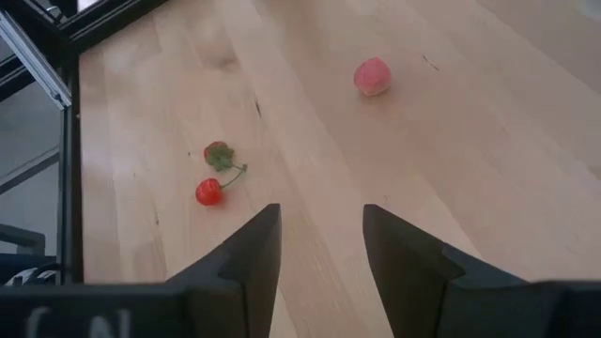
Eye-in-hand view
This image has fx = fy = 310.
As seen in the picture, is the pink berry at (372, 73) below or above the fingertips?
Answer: In the picture, the pink berry at (372, 73) is above the fingertips.
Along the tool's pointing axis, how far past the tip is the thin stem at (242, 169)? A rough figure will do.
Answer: About 18cm along the axis.
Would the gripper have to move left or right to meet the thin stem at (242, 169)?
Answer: Hmm, left.
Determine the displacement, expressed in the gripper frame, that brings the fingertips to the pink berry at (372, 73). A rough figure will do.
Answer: In the gripper's own frame, the offset from the fingertips to the pink berry at (372, 73) is 5cm to the right, 4cm up and 18cm forward.
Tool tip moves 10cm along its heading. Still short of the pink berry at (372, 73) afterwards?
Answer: yes
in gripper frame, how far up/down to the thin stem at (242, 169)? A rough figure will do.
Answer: The up/down move of the end effector in its own frame that lines it up with the thin stem at (242, 169) is 5cm down.
